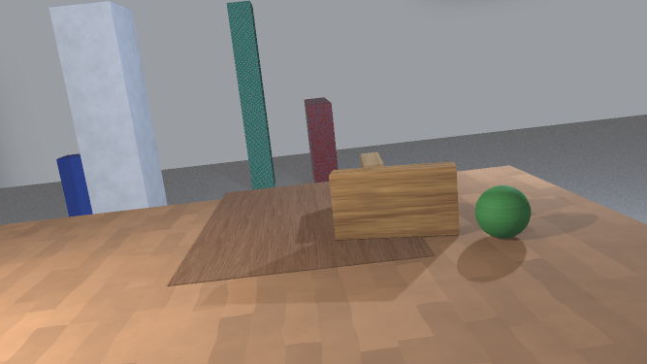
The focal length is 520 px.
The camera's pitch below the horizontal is 12°.
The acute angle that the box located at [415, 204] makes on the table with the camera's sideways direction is 10°.
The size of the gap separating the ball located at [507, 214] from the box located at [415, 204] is 2.1 centimeters.
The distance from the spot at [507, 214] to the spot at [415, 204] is 11.7 centimeters.
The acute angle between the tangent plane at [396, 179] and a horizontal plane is 90°.
